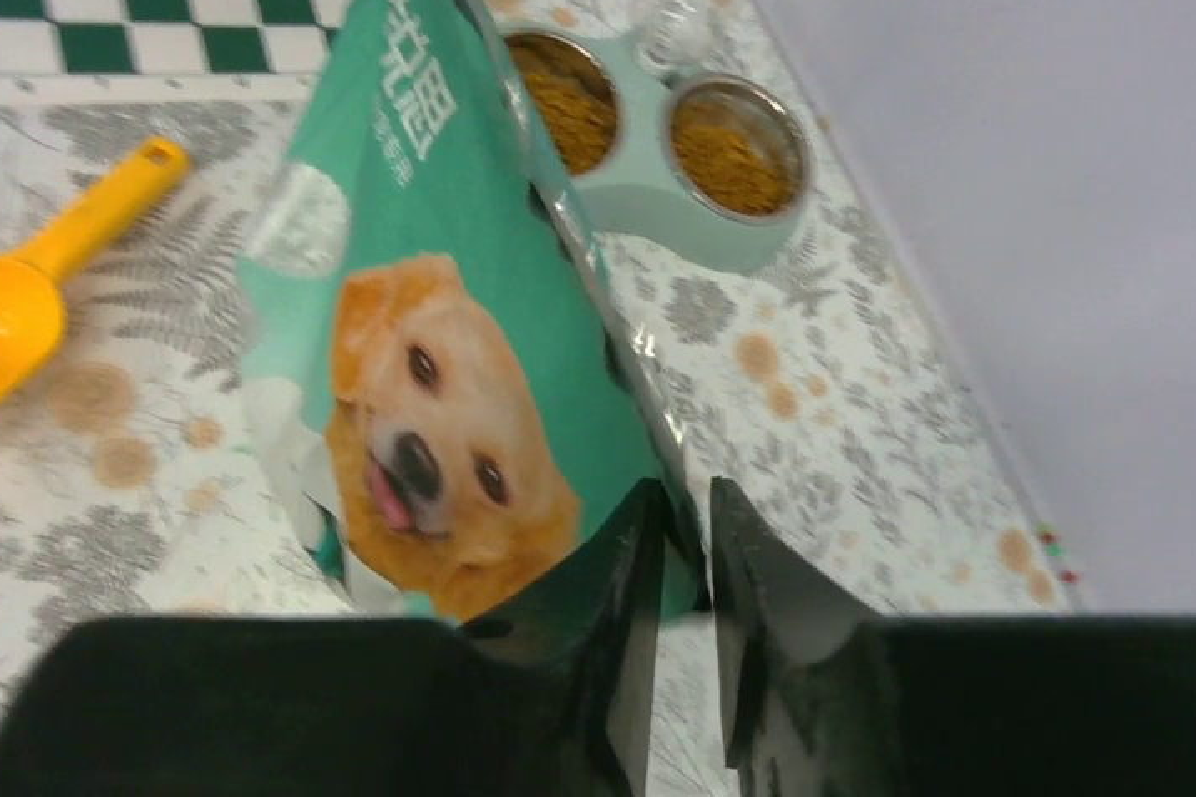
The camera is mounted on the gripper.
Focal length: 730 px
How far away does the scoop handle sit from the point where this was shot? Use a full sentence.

From the lens, the scoop handle is about 38.7 centimetres away.

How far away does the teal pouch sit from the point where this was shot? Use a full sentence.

From the lens, the teal pouch is about 19.7 centimetres away.

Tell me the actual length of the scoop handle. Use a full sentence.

The overall length of the scoop handle works out to 10.4 centimetres.

